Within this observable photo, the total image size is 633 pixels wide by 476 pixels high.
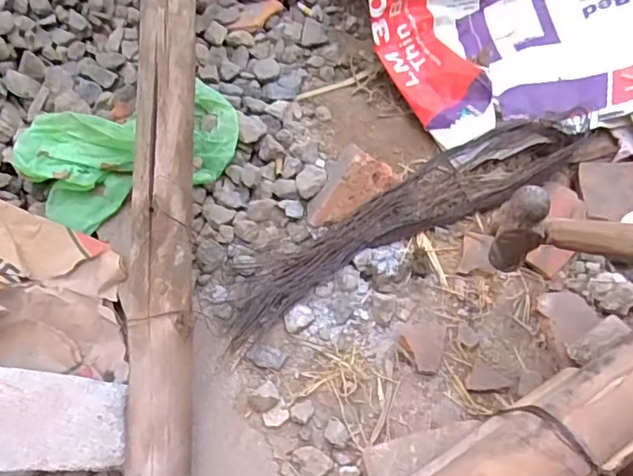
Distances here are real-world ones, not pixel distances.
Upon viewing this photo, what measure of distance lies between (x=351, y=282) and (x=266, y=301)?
92 mm

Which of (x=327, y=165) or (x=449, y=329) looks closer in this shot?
(x=449, y=329)

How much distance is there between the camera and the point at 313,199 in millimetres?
590

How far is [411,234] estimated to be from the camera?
0.574 m

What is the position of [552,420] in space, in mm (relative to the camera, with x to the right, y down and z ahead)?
(149, 115, 338)

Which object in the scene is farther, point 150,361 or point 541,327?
point 541,327

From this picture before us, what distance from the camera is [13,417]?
1.505 feet

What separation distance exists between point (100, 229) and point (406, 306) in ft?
1.125

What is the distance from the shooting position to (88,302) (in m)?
0.558

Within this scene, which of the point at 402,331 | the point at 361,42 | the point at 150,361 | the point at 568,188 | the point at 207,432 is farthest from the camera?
the point at 361,42

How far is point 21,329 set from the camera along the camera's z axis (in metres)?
0.542

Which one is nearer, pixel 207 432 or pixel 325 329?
pixel 207 432

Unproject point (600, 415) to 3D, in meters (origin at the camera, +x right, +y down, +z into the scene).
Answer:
(0.180, 0.112, 0.340)

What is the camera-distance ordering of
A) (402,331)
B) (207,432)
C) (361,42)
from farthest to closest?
(361,42) → (402,331) → (207,432)

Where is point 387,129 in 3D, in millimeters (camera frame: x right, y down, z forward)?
(87, -132, 654)

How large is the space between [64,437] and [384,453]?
26.9cm

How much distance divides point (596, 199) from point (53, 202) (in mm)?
591

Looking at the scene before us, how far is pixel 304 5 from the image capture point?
2.422 feet

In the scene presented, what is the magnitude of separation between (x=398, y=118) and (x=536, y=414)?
1.349 ft

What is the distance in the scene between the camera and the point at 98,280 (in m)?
0.553

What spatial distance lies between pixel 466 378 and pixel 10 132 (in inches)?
21.63

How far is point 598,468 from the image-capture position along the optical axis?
32.5 cm

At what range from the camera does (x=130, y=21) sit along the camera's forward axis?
2.126 feet
